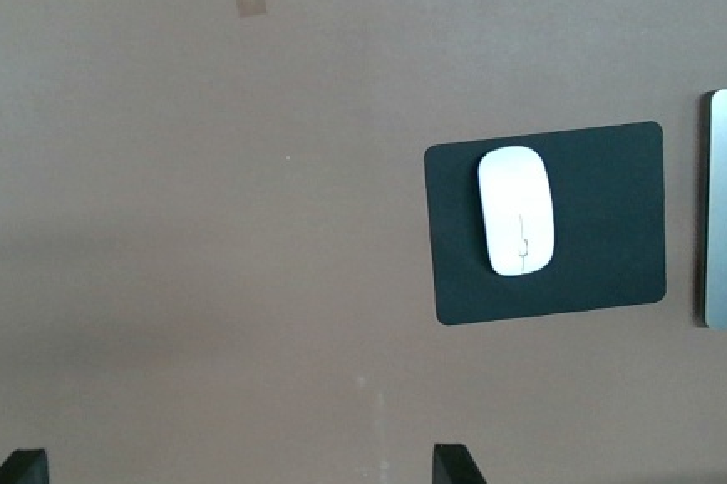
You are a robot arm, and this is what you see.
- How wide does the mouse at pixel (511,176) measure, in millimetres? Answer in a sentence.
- The mouse at pixel (511,176) is approximately 60 millimetres in width.
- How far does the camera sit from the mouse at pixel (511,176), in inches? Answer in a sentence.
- The depth of the mouse at pixel (511,176) is 21.6 inches.
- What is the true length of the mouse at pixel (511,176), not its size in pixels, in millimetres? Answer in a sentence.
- The overall length of the mouse at pixel (511,176) works out to 111 millimetres.
